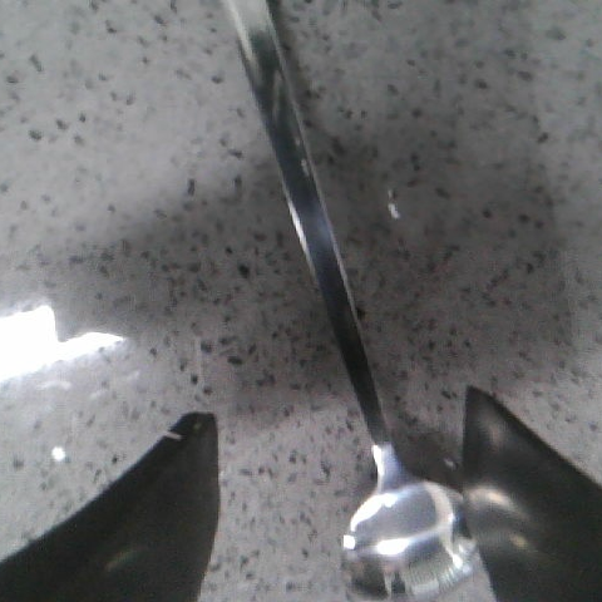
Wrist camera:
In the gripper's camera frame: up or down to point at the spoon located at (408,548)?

down

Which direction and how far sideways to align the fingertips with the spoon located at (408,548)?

right by 1.6 cm

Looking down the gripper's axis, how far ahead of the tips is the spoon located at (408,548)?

about 2.8 cm

